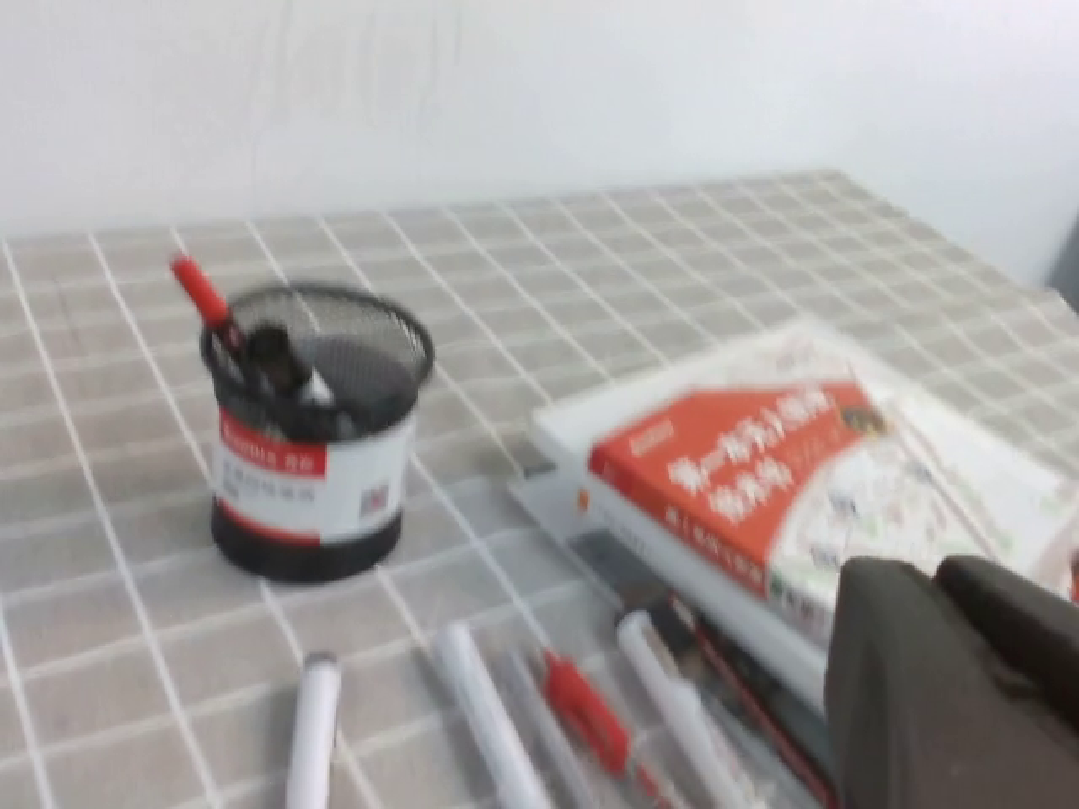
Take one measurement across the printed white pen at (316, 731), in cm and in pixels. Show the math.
Real size ≈ 1.4 cm
Edge pixels: (294, 729), (334, 733)
Size in pixels = √((334 - 294)² + (733 - 729)²) = 40 px
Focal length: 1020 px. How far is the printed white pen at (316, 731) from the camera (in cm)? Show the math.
Depth = focal length · real size / size in pixels = 1020 · 1.4 / 40 = 35.7 cm
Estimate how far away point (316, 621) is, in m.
0.419
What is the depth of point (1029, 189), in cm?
116.8
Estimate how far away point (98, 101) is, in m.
0.605
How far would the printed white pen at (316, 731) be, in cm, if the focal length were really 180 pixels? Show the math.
Depth = focal length · real size / size in pixels = 180 · 1.4 / 40 = 6.3 cm
